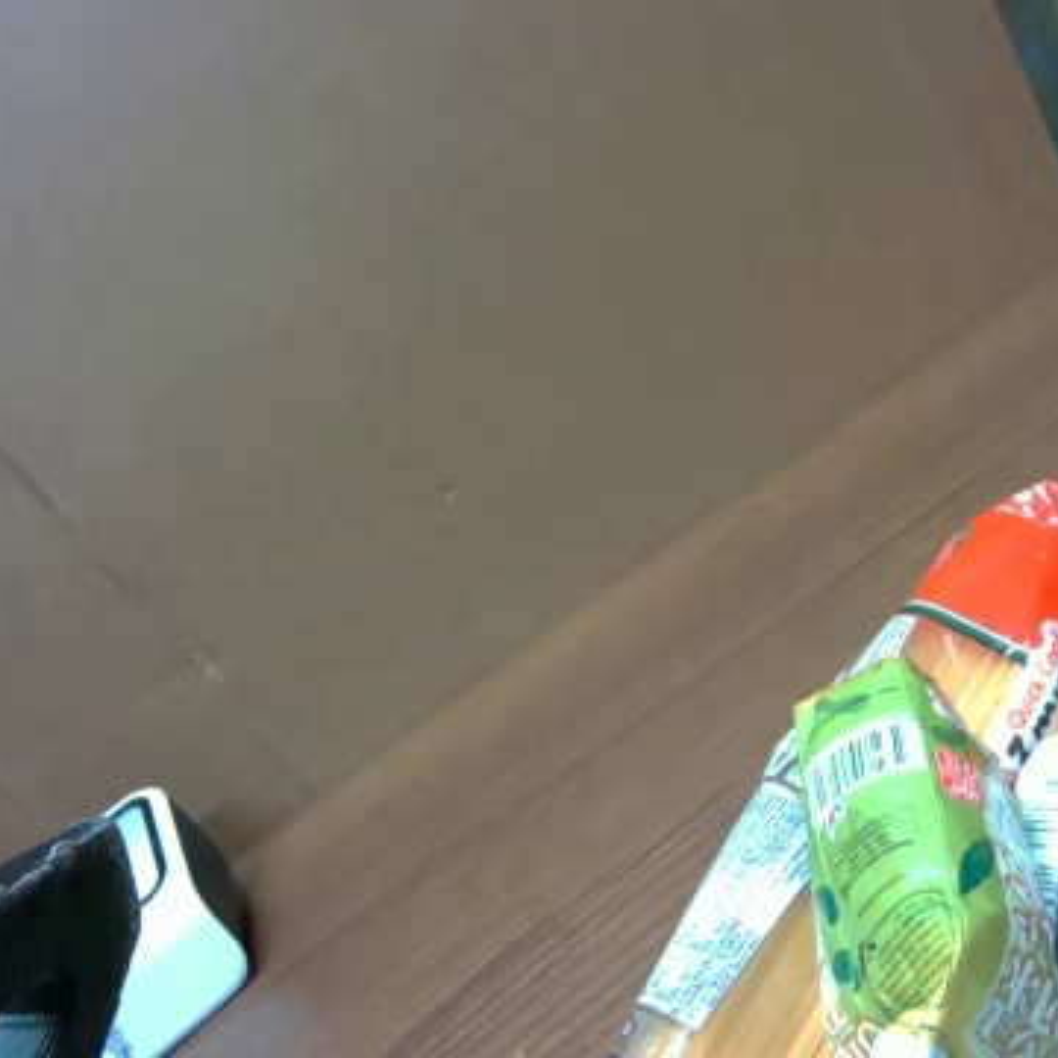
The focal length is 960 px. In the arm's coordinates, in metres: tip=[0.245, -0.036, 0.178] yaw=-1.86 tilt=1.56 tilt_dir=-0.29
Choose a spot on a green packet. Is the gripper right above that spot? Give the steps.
Green packet: pixel (941, 985)
Spot straight below the gripper: below the picture
Gap right in the picture ≈ 0.008 m
Gap up in the picture ≈ 0.061 m
Picture right, in the arm's axes = (cos(yaw), sin(yaw)) = (cos(-1.86), sin(-1.86)) = (-0.285, -0.958)
Picture up, in the arm's axes = (-sin(yaw), cos(yaw)) = (0.958, -0.285)
Move = gap right × picture right + gap up × picture up = 0.008 × (-0.285, -0.958) + 0.061 × (0.958, -0.285) = (0.056, -0.025) m
Target = tip + move = (0.245, -0.036) + (0.056, -0.025) = (0.301, -0.061) m
Length of the move = √(0.056² + (-0.025)²) = 0.061 m
Lined up (within 0.02 m)? 0.061 ≥ 0.02, so no
